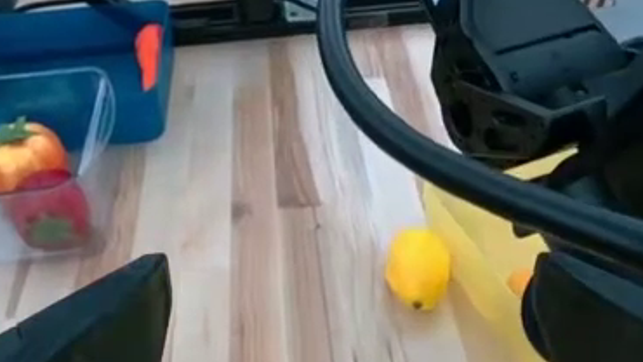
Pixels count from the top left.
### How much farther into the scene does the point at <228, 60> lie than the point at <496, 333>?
0.272 m

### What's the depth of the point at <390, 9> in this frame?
0.740 m

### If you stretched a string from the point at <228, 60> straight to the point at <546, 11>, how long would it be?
0.500 m

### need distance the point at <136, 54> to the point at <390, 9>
0.332 m

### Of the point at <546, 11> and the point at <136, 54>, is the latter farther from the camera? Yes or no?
yes

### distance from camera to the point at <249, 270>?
0.476 m

